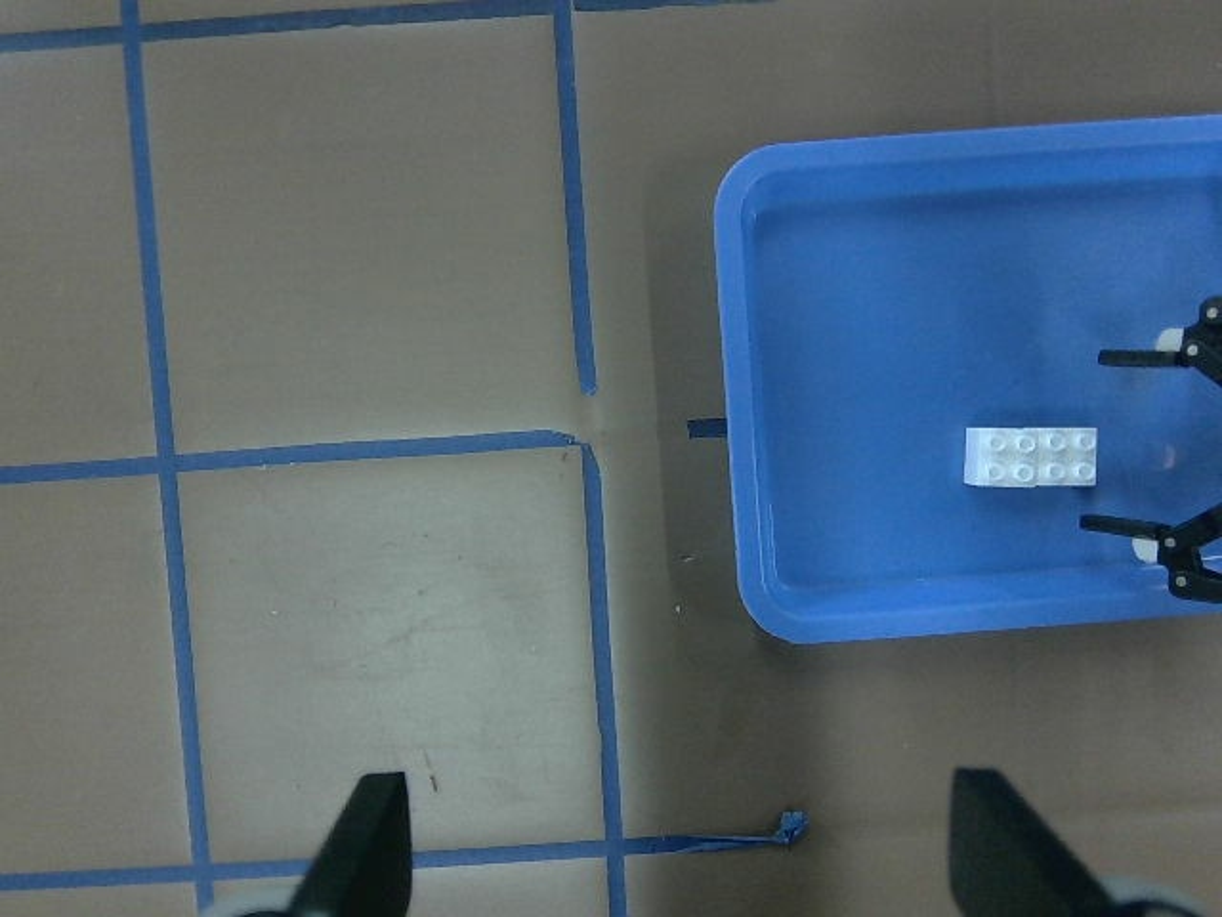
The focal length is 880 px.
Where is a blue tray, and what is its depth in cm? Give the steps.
Pixel: (930, 285)
Endpoints: (965, 131), (997, 627)
Apparent span = sqrt((997 - 965)**2 + (627 - 131)**2) = 497 px
Real span ~ 26.3 cm
Distance = focal length * real span / apparent span = 880 * 26.3 / 497 = 46.6 cm
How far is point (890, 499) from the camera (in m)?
0.503
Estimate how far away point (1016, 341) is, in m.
0.498
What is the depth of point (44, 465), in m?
0.506
